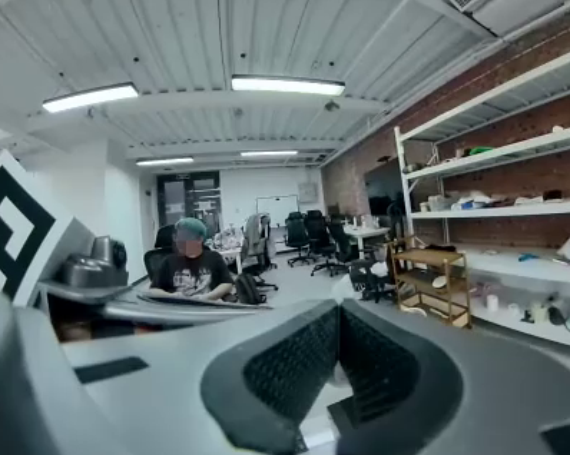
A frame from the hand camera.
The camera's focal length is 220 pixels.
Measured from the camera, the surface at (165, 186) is 5.16 metres away.
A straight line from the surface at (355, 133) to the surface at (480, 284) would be 3.70 metres long.
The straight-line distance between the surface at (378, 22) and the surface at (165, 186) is 5.37 metres.
